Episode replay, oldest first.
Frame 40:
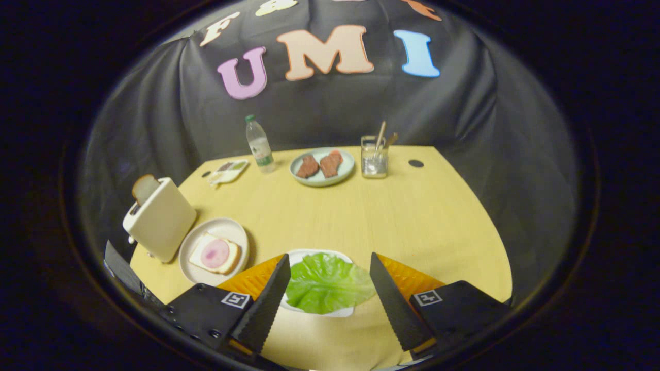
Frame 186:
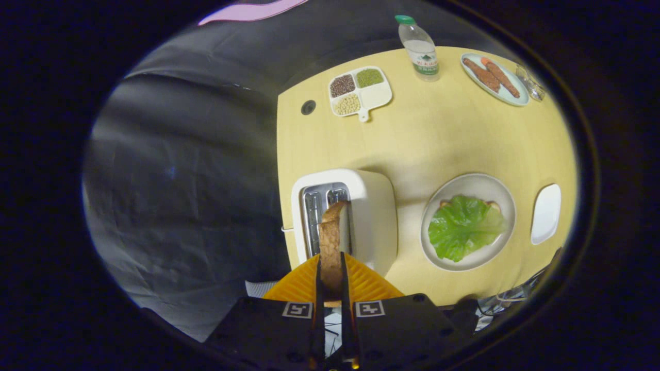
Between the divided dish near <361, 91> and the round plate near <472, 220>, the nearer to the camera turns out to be the round plate.
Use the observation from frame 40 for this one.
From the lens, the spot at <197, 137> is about 717 mm away.
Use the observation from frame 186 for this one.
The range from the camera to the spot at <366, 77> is 335 mm.
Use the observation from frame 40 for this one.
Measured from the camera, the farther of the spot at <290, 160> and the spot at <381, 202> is the spot at <290, 160>.
